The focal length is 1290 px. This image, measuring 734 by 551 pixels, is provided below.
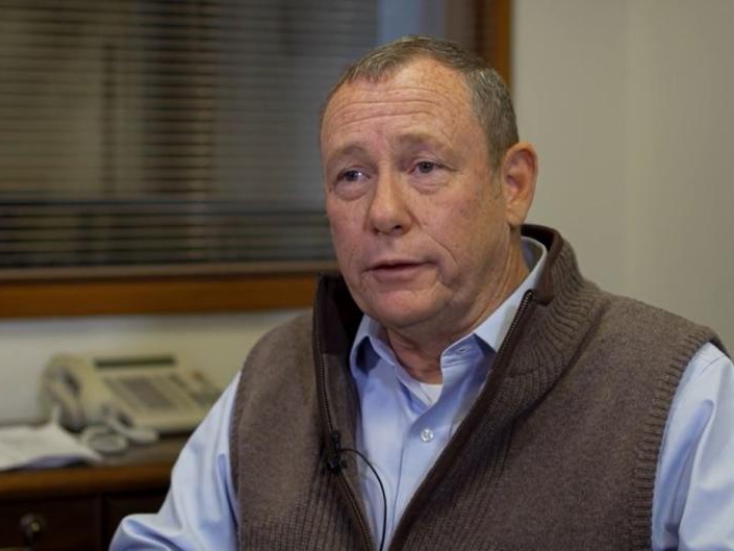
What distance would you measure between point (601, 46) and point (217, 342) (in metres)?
1.19

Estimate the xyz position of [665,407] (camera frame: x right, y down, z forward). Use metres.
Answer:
(0.37, 0.16, 1.59)

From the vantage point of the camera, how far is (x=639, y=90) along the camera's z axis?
3140mm

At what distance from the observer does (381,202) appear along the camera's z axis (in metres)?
1.70

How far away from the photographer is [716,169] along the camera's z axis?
2.71 metres

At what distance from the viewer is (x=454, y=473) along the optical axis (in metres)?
1.65

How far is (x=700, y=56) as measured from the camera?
110 inches

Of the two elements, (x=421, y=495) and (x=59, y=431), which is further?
(x=59, y=431)

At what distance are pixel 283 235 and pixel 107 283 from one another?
44 cm

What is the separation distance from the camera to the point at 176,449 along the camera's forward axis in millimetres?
2548

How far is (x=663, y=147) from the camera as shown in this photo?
2.99 m

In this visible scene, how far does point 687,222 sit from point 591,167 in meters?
0.41

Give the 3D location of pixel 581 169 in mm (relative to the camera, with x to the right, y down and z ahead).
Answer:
(528, -262, 3199)

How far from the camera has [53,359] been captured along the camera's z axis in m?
2.82

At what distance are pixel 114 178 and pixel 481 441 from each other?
1541 millimetres

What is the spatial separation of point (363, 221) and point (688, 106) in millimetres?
1347

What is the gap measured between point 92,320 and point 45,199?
291mm

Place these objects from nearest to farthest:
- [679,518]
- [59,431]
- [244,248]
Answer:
[679,518] → [59,431] → [244,248]

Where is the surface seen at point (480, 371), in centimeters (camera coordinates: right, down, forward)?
(16, 13, 178)

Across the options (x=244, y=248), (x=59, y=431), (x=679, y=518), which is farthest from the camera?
(x=244, y=248)

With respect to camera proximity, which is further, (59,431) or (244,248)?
(244,248)

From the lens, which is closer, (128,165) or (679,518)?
(679,518)

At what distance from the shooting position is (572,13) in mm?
3187
